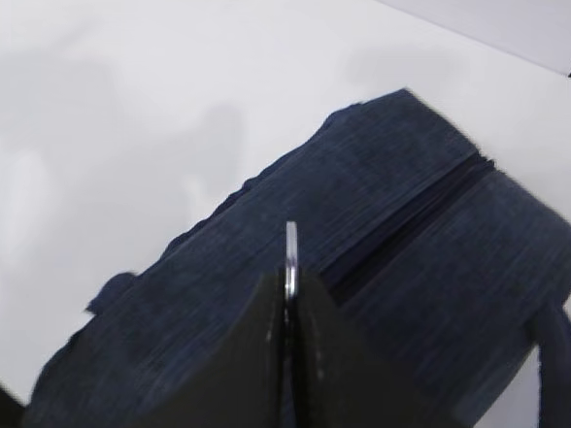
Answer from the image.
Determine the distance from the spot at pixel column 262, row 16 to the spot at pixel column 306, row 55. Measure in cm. 7.1
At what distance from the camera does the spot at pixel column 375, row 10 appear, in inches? 19.1
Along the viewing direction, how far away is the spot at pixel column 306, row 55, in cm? 45.9
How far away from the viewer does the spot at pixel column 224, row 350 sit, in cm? 8.3
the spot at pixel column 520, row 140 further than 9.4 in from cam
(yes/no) Yes
